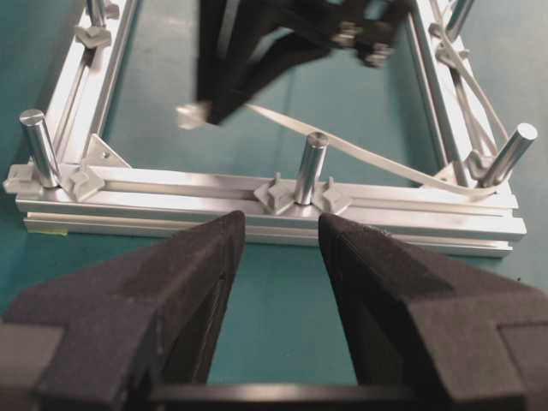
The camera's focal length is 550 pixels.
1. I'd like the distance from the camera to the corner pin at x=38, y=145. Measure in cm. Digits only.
28.6
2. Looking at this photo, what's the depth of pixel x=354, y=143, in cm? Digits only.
39.6
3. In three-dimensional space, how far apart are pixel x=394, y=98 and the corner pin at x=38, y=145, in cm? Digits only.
27.0
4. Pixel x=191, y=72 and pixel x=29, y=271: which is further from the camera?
pixel x=191, y=72
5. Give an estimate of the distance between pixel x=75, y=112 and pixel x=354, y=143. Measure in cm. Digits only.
19.5
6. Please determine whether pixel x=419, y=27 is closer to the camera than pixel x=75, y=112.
no
